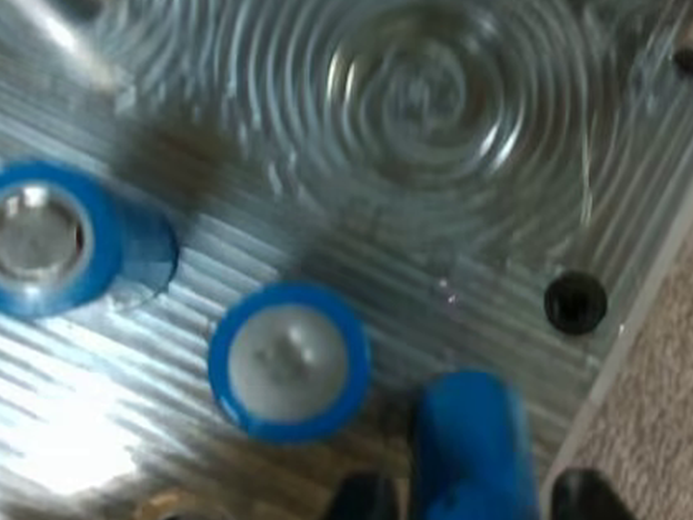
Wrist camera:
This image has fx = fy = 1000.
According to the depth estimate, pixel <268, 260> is 6.3 inches from the camera.
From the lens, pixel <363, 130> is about 6.3 inches away.
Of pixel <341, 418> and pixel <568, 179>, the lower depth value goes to pixel <341, 418>.
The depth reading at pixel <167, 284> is 6.2 inches.
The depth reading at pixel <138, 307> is 6.2 inches.
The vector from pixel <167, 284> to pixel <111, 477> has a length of 1.2 inches.
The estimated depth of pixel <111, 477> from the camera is 6.2 inches.
